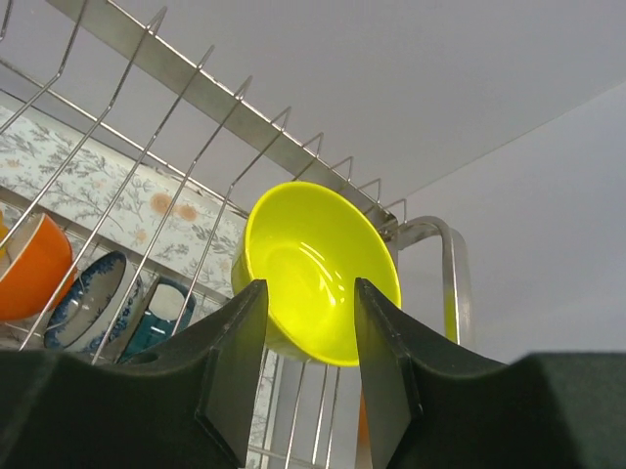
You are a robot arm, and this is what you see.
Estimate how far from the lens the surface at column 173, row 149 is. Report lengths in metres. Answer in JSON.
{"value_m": 0.602}
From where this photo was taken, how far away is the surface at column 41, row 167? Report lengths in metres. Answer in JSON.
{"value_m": 0.505}
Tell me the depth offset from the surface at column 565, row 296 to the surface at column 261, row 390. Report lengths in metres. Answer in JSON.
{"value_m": 0.225}
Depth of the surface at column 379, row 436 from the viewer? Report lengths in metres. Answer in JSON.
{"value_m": 0.097}
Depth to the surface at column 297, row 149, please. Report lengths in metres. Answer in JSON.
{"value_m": 0.284}
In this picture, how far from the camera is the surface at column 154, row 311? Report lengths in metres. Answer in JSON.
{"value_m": 0.386}
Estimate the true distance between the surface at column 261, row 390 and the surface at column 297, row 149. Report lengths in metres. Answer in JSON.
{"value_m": 0.435}
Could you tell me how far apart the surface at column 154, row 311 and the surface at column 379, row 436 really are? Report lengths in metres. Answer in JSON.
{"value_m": 0.340}
